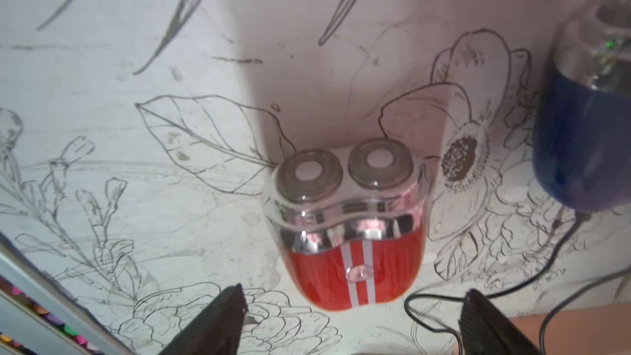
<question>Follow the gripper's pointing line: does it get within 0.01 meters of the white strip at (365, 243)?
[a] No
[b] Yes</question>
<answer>[a]</answer>
